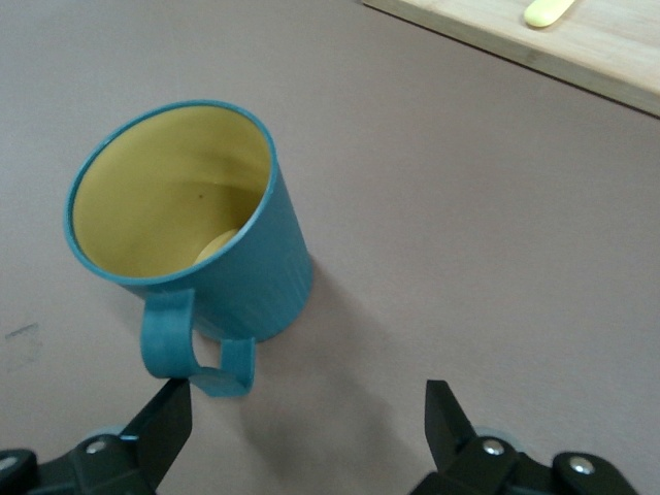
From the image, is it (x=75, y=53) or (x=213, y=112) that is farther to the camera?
(x=75, y=53)

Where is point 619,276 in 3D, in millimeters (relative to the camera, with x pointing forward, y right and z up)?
(207, 149, -13)

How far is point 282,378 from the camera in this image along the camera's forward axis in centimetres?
20.4

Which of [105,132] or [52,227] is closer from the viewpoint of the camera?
[52,227]

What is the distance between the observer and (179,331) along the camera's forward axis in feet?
0.418

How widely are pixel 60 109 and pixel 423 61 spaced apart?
0.295 metres

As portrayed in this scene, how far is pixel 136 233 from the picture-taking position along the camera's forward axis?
0.177 metres

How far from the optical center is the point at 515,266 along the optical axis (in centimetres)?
21.6

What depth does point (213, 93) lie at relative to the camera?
312 millimetres

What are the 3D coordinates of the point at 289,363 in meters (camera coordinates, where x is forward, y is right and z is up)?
(0.208, -0.023, -0.058)

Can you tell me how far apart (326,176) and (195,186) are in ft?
0.307

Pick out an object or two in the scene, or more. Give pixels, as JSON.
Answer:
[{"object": "handle", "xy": [197, 351]}]

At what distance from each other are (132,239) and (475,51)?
0.272m

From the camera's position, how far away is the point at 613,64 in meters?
0.254

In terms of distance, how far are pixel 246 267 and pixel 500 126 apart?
204 mm

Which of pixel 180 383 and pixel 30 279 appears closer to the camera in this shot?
pixel 180 383

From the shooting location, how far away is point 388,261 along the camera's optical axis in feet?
0.747

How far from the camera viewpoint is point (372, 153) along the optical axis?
26.5cm
